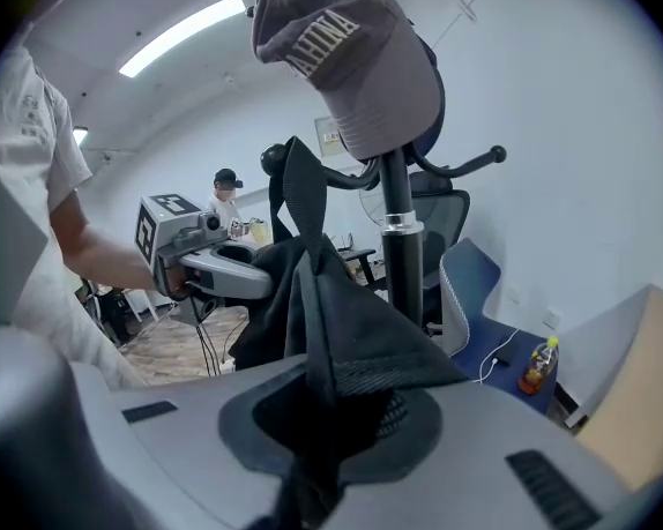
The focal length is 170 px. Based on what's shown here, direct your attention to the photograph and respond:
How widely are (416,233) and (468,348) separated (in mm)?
659

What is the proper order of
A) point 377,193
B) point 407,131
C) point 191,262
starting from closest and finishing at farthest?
point 407,131 < point 191,262 < point 377,193

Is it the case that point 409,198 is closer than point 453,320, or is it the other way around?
point 409,198

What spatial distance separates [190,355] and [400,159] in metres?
2.769

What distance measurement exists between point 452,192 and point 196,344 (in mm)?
3093

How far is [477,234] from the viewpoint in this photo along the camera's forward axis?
3.285ft

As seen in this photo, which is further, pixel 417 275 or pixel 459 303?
pixel 459 303

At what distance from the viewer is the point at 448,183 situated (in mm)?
782

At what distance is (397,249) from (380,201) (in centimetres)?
160.3

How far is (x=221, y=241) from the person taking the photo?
204mm

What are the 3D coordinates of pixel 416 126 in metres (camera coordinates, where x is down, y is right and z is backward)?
(-0.121, 0.072, -0.119)

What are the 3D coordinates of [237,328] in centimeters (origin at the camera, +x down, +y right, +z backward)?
(73.5, -110.3, -184.1)

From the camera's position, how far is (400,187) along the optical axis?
0.173 meters

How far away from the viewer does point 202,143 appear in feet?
6.261

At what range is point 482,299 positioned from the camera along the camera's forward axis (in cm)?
59.5

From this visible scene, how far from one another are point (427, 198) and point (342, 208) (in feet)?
4.895

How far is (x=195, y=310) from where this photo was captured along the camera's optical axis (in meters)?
0.184

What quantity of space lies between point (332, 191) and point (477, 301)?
2104 mm

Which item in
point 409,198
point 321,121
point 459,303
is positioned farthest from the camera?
point 321,121

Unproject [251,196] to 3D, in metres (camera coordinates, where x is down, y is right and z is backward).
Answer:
(-0.942, -1.111, -2.225)

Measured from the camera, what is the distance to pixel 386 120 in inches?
4.79

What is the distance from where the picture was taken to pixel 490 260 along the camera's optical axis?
0.573 metres

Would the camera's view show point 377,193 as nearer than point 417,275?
No
